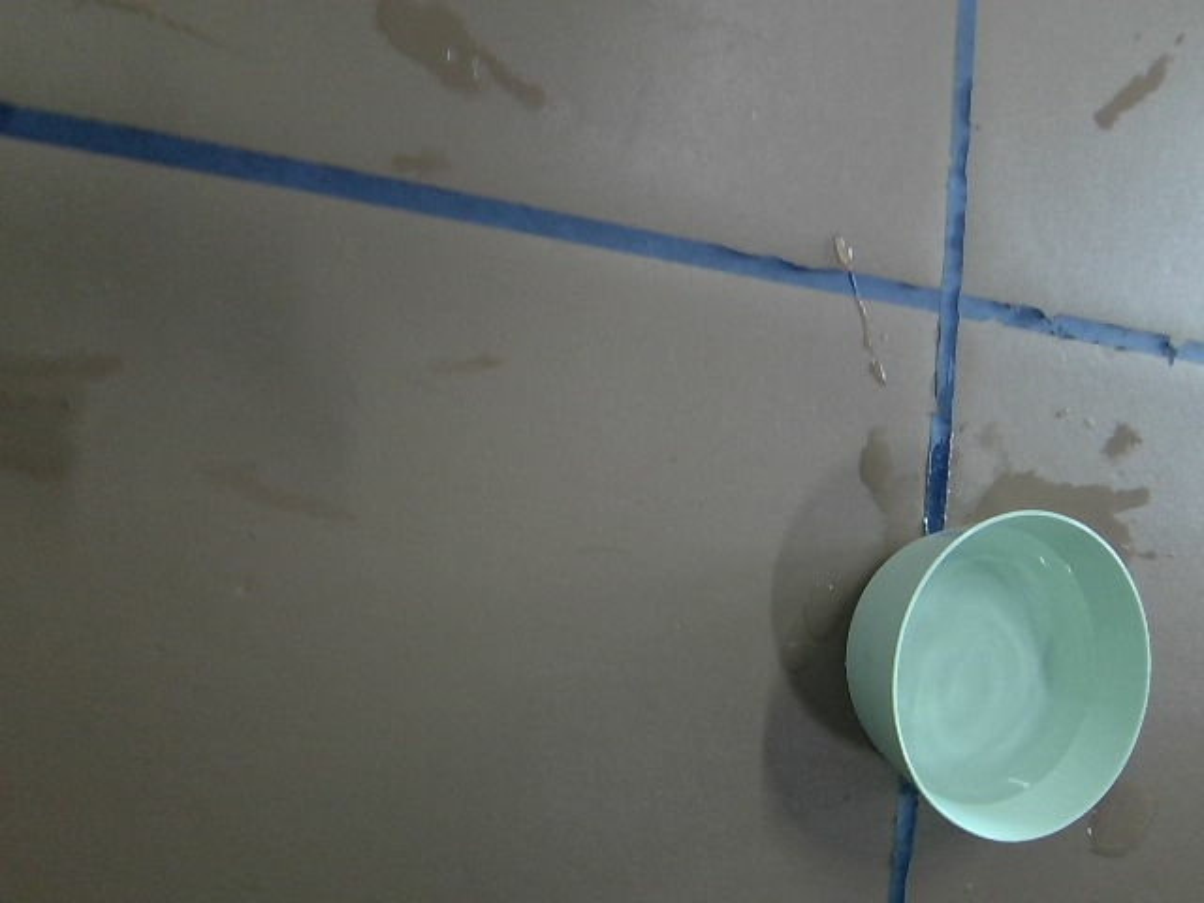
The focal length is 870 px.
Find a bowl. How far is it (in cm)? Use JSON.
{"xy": [998, 659], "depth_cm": 35.5}
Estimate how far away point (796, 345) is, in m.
0.337
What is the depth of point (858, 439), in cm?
34.6
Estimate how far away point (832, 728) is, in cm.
34.0
